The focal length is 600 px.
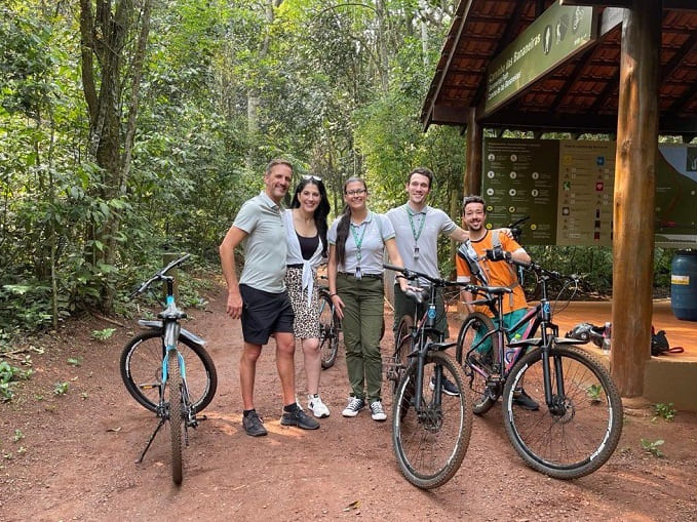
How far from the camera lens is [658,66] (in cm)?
468

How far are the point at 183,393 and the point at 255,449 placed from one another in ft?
2.06

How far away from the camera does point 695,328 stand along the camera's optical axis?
275 inches

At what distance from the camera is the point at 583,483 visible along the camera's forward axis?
3.51m

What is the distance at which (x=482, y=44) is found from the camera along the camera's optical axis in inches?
312

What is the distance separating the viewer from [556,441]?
12.2 ft

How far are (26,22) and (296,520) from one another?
5.70m

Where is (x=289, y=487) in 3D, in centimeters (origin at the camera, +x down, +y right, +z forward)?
(132, -34, 349)

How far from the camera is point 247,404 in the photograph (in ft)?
14.7

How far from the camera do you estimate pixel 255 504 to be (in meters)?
3.32

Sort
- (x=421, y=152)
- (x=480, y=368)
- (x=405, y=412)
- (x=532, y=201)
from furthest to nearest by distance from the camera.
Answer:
(x=421, y=152) > (x=532, y=201) > (x=480, y=368) > (x=405, y=412)

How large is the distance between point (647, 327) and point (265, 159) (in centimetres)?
1383

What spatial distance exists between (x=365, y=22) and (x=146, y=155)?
1351 centimetres

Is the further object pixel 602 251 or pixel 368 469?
pixel 602 251

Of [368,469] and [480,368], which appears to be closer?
[368,469]

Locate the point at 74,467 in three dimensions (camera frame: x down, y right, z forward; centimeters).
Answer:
(138, -183, 401)

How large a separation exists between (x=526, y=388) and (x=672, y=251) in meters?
11.4

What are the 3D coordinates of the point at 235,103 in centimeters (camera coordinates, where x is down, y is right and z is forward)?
(-500, -357, 1899)

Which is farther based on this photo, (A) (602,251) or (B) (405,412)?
(A) (602,251)

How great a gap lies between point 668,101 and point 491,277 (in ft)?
21.0

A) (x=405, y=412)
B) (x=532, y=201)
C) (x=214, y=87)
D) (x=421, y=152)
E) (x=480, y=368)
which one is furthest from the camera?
(x=214, y=87)

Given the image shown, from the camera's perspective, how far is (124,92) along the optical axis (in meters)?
7.92

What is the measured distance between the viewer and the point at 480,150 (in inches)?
356
